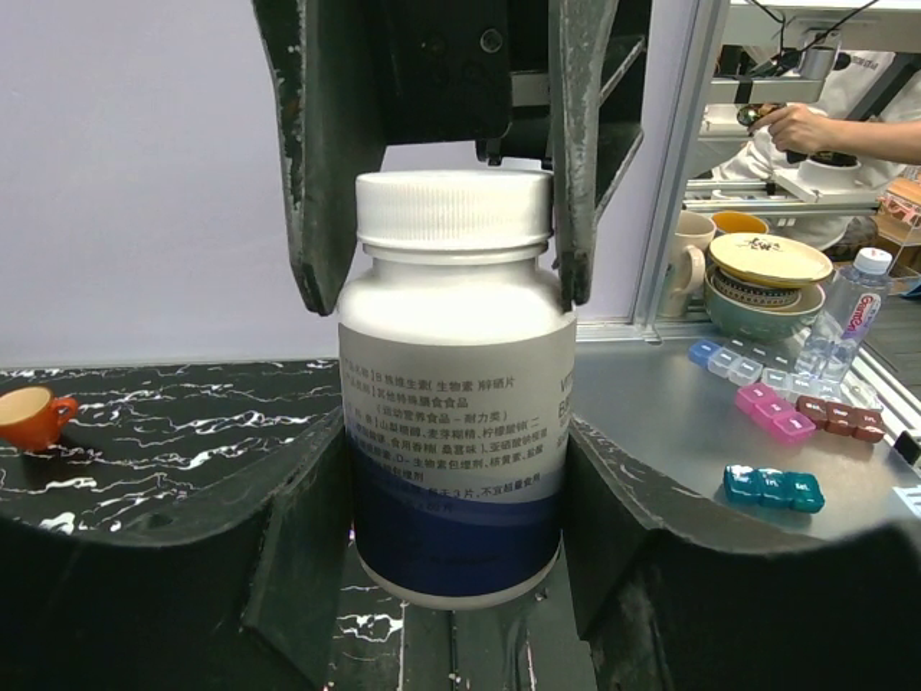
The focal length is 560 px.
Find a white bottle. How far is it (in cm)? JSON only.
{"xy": [452, 359], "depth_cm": 9.9}
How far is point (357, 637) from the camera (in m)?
0.461
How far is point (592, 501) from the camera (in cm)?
10.7
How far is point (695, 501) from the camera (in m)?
0.088
